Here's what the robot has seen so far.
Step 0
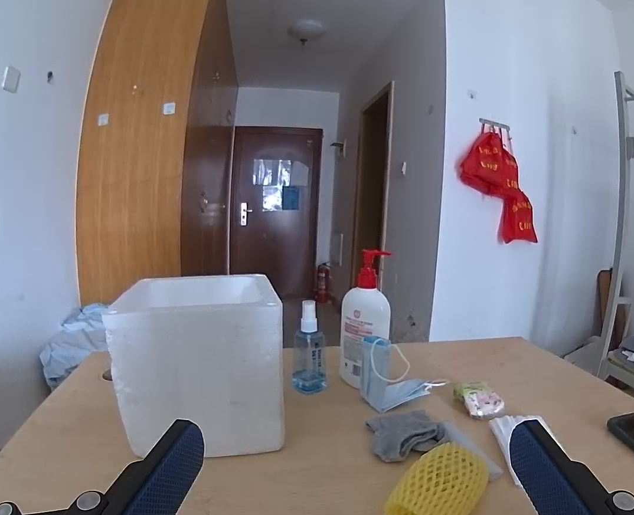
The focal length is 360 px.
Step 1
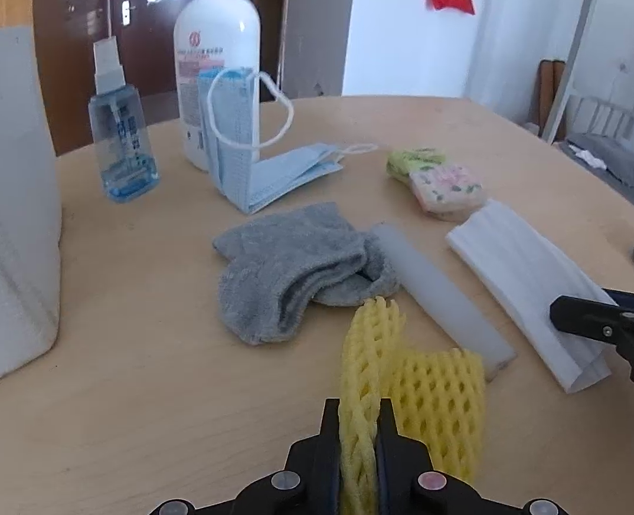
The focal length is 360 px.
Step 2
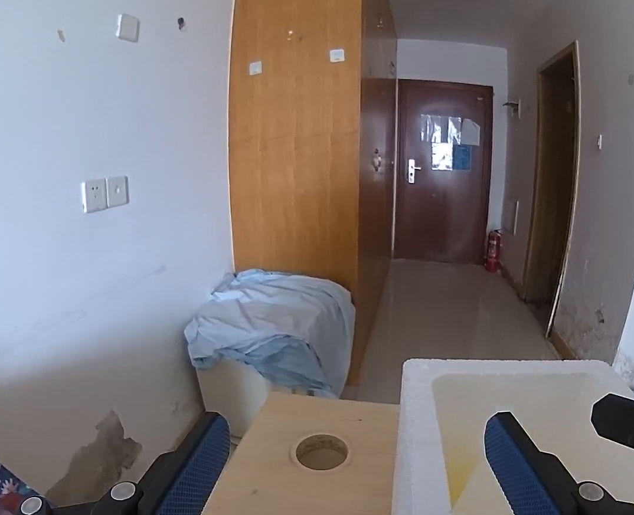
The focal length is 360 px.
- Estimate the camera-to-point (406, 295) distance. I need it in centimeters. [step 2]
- Point (406, 295) sits about 290.7 cm away.
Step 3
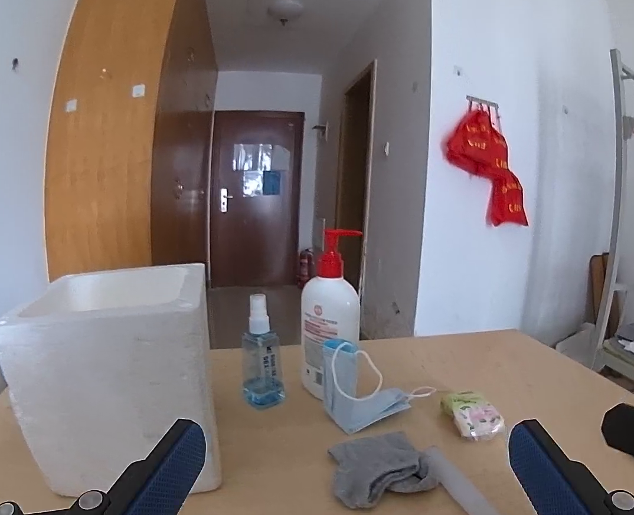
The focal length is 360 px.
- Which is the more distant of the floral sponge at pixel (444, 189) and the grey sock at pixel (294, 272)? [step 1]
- The floral sponge, it's more distant.
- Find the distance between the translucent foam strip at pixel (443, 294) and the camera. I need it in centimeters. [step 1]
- That's 17.6 cm.
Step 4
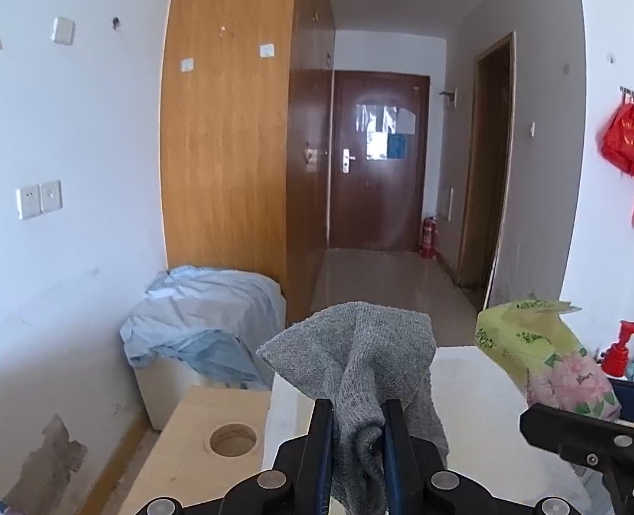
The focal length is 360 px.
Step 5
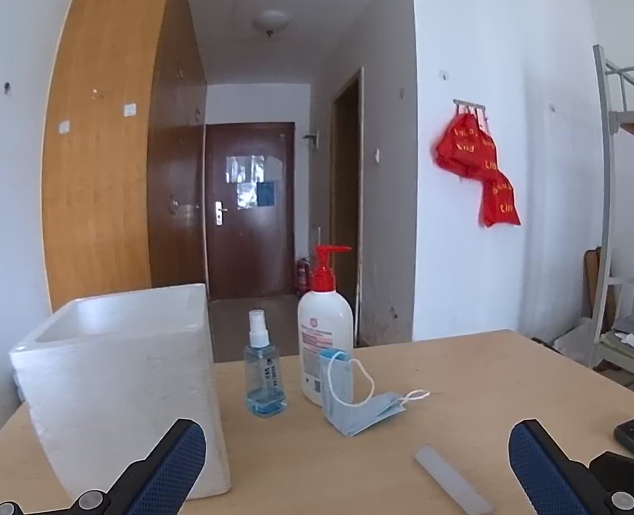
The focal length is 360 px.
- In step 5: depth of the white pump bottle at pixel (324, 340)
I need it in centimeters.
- Depth: 40.9 cm.
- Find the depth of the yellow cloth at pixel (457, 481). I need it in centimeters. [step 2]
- Somewhere near 23.5 cm.
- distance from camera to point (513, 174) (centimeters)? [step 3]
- It's roughly 172.0 cm from the lens.
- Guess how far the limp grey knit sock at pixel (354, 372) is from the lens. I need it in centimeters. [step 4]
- Around 11.4 cm.
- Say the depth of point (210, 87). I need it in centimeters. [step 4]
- About 141.2 cm from the camera.
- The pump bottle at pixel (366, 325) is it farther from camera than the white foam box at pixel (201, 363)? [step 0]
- Yes
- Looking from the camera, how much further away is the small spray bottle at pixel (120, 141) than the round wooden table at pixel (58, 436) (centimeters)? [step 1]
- Roughly 11.4 cm.
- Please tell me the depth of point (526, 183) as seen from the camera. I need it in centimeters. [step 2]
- Around 276.3 cm.
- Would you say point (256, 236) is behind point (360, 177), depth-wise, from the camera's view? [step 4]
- No
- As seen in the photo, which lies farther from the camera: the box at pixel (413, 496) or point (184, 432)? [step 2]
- I'd go with point (184, 432).
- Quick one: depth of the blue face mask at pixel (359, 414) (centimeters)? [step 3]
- 35.7 cm, roughly.
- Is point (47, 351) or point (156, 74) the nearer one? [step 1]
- It looks like point (47, 351) is nearer.
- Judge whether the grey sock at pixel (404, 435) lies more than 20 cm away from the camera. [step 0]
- Yes
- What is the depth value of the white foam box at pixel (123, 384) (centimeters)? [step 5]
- 23.3 cm.
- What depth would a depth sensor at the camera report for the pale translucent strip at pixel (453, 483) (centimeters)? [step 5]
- I'd say 26.0 cm.
